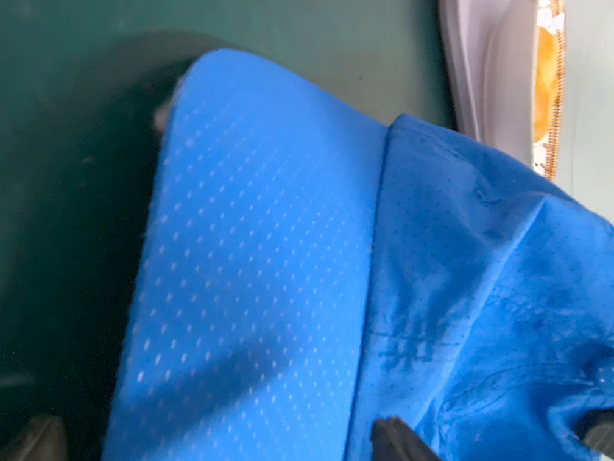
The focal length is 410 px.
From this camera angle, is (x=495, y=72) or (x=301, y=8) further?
(x=495, y=72)

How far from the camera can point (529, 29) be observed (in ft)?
1.112

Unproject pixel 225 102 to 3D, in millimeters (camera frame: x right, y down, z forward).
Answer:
(-20, -29, 96)

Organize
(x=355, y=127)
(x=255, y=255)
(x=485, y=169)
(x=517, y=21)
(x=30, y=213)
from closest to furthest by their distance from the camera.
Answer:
1. (x=30, y=213)
2. (x=255, y=255)
3. (x=355, y=127)
4. (x=485, y=169)
5. (x=517, y=21)

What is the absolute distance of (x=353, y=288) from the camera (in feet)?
0.414

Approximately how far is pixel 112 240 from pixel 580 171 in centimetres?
73.6

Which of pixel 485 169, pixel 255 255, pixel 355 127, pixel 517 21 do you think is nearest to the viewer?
pixel 255 255

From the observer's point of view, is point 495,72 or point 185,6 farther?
point 495,72

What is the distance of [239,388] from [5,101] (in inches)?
3.05

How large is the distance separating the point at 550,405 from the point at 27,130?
0.675ft

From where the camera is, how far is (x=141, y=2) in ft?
0.315

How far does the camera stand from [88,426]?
95 millimetres

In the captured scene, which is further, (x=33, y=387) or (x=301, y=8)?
(x=301, y=8)

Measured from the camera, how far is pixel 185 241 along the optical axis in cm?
8.5

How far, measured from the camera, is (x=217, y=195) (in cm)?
9.1

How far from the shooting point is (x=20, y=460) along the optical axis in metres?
0.071

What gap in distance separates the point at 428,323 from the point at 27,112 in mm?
119

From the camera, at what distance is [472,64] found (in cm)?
33.9

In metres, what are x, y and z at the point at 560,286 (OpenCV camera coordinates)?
(0.085, 0.018, 0.168)

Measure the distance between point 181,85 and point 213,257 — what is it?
38 millimetres

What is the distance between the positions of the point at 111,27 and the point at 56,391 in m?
0.082

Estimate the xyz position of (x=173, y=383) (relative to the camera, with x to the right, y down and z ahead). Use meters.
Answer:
(-0.028, 0.030, 0.084)

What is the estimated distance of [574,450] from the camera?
0.631 ft
